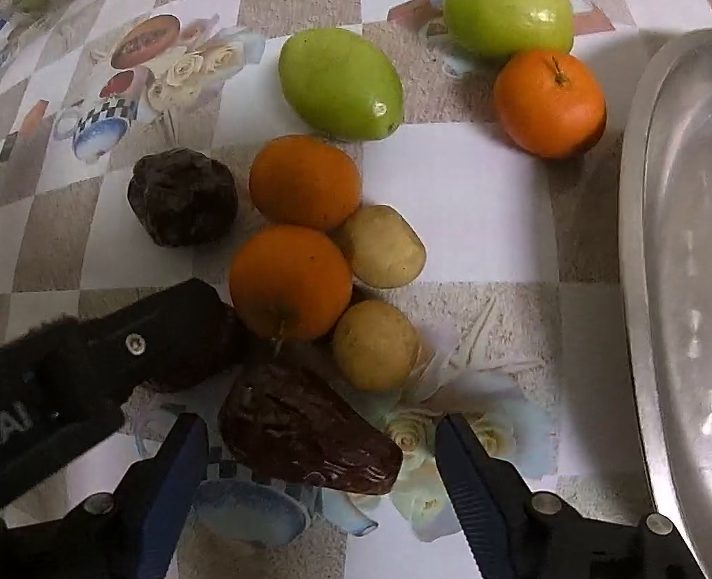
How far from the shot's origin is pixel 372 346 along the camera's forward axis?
0.380 feet

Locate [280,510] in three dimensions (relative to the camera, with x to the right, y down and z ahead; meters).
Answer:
(-0.025, 0.076, 0.129)

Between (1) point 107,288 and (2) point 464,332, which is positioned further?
(1) point 107,288

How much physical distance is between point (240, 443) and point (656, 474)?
0.12m

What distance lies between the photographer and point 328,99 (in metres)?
0.13

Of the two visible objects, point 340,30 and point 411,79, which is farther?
point 411,79

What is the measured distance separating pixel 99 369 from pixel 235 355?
0.204 feet

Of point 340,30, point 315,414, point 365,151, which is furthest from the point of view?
point 365,151

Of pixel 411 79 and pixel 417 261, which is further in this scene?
pixel 411 79

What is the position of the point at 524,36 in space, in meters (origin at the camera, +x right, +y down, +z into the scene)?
(0.062, -0.091, 0.122)

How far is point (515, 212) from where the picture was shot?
13.7cm

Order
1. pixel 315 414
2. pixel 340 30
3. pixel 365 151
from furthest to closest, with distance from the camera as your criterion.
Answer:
pixel 365 151
pixel 340 30
pixel 315 414

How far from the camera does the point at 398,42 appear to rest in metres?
0.16

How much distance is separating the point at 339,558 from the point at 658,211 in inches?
6.31

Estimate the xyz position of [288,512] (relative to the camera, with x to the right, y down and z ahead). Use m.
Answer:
(-0.022, 0.076, 0.128)

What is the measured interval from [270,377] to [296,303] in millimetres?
22

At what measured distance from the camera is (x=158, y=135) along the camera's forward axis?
18.1 centimetres

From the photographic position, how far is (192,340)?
0.363 ft

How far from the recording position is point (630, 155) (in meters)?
0.10

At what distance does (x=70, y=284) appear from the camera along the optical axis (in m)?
0.17

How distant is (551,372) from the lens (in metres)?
0.12

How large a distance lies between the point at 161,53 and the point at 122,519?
0.23 meters

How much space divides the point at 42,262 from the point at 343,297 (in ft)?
0.58
